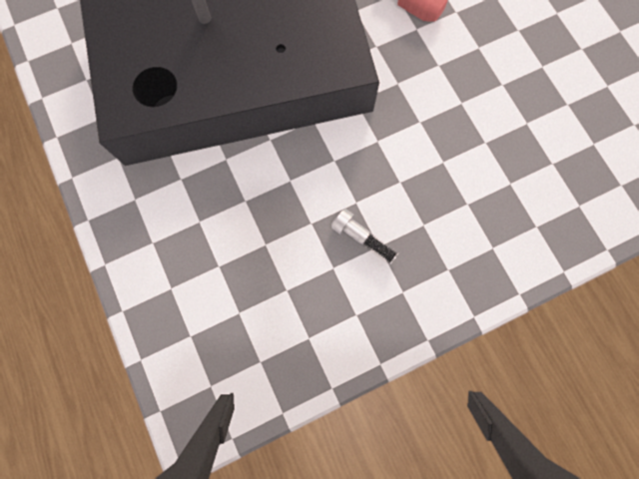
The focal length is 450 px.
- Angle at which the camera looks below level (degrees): 77°
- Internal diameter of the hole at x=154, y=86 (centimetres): 2.2 cm
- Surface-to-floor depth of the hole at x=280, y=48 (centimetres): 0.3 cm
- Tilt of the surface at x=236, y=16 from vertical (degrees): 90°
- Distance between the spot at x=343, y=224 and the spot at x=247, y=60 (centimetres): 9.6 cm
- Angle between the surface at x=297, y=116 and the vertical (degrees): 0°
